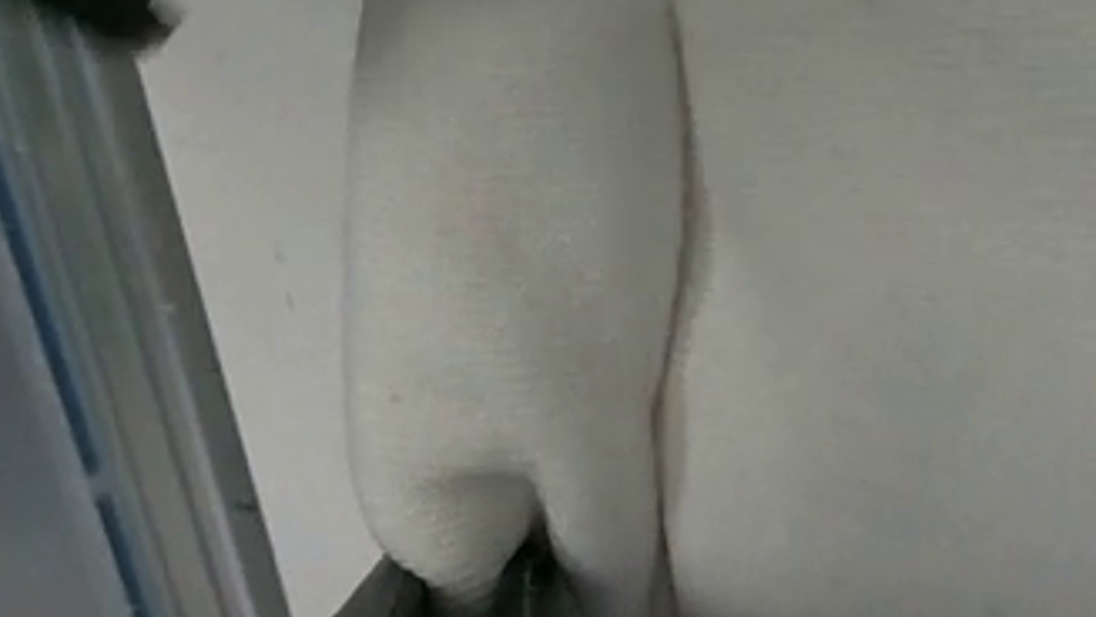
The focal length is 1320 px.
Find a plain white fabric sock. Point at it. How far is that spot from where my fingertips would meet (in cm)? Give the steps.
Where the fingertips would meet: at (469, 583), depth ≈ 14.9 cm
Plain white fabric sock: at (514, 142), depth ≈ 12.1 cm
Forward = object depth − fingertip depth = 12.1 − 14.9 = -2.8 cm
Right of the fingertips ≈ 0.5 cm
Down from the fingertips ≈ -4.4 cm
Straight-line distance = √(forward² + right² + down²) = √((-2.8)² + 0.5² + (-4.4)²) = 5.2 cm
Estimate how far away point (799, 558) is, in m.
0.134
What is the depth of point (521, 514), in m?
0.138
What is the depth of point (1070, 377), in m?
0.102
